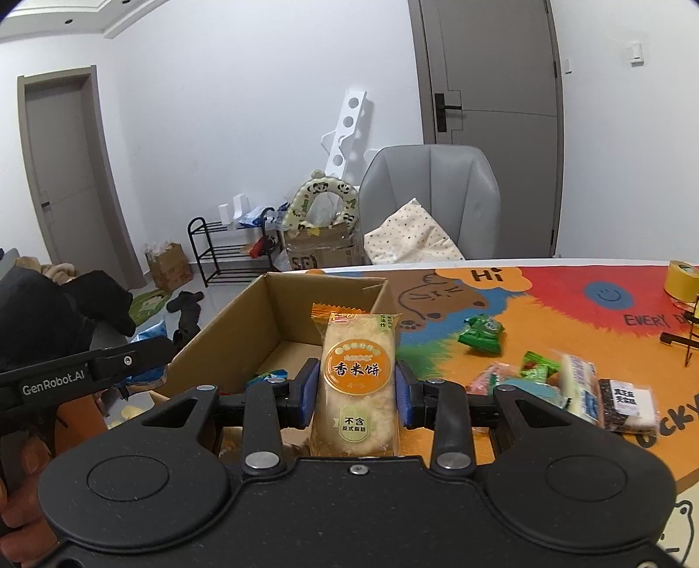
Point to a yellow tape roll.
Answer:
(682, 280)

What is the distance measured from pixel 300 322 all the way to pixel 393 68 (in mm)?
1723

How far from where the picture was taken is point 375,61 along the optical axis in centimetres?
151.4

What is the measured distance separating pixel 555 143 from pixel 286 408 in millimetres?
2078

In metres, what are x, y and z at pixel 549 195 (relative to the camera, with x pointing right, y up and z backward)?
(1.176, 0.573, -1.707)

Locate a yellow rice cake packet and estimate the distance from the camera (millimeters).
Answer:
[356,385], 118 millimeters

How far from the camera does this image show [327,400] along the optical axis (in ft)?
0.378

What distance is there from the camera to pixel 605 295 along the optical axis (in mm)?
414

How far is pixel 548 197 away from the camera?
1.716m

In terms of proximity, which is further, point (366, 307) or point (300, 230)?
point (300, 230)

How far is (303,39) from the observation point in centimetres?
148.6

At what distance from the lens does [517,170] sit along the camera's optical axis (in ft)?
5.521

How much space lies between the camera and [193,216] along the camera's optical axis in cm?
218.0

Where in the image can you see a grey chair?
[433,201]

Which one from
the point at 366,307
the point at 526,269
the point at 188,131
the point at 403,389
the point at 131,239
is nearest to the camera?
the point at 403,389

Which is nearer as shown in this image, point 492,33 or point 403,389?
point 403,389

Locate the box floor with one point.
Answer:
(297, 358)

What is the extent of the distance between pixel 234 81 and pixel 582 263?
209.5 centimetres

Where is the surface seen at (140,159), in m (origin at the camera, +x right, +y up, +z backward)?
(-1.731, 1.023, -2.007)

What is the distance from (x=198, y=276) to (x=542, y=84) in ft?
9.021

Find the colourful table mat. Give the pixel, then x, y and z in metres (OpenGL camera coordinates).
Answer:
(568, 306), at (0.305, -0.026, -0.404)

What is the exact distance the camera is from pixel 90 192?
1841 millimetres

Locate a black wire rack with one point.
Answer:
[682, 337]
